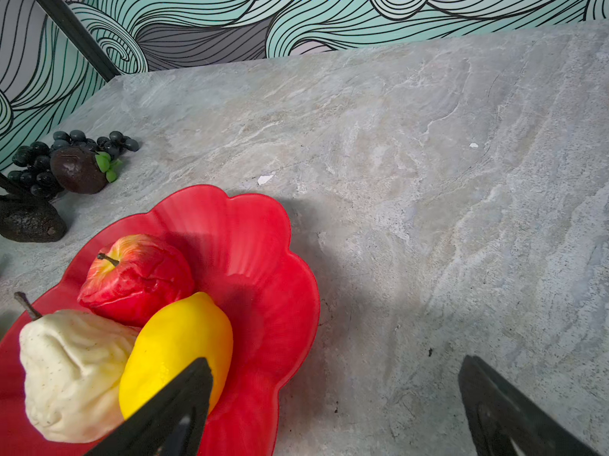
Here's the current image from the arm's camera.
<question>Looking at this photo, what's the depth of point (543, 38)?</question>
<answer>roughly 32.7 centimetres</answer>
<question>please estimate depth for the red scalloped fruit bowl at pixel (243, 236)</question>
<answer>roughly 25.3 centimetres</answer>
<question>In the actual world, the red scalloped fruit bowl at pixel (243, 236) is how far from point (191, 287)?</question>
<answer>roughly 6.2 centimetres</answer>
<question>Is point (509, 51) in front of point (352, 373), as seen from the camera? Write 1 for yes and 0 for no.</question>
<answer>0</answer>
